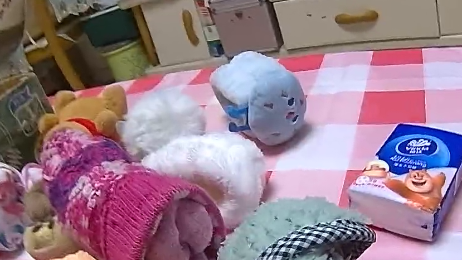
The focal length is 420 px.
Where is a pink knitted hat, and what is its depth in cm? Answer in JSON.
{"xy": [150, 225], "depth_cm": 18.4}
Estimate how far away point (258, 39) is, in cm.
138.4
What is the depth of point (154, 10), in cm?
146.4
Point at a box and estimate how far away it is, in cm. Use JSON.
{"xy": [407, 190], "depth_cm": 20.8}
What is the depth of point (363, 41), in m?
1.274
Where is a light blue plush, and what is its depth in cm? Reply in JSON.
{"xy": [261, 97], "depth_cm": 30.1}
